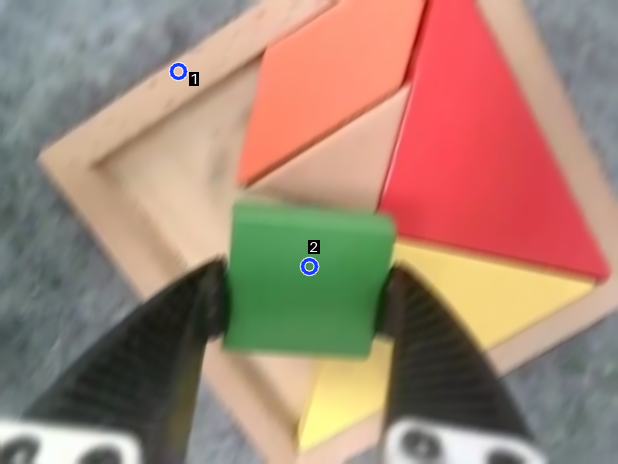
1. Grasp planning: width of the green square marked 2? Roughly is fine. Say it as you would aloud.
four centimetres
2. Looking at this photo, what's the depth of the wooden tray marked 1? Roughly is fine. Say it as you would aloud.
twelve centimetres
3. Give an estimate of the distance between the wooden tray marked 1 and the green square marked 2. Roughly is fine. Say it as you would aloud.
six centimetres
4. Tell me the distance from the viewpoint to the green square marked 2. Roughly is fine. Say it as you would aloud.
twelve centimetres
